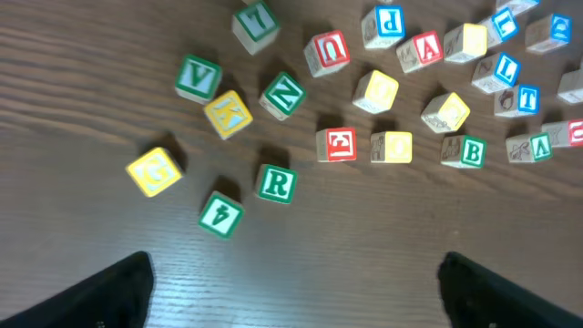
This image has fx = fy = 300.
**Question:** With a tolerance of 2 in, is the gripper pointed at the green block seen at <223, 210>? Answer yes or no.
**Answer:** no

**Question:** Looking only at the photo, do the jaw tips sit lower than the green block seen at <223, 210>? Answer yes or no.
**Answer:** yes

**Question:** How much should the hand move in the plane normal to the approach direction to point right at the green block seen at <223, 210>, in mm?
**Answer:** left 58 mm, down 72 mm

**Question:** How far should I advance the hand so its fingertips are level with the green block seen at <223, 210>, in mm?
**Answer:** 134 mm

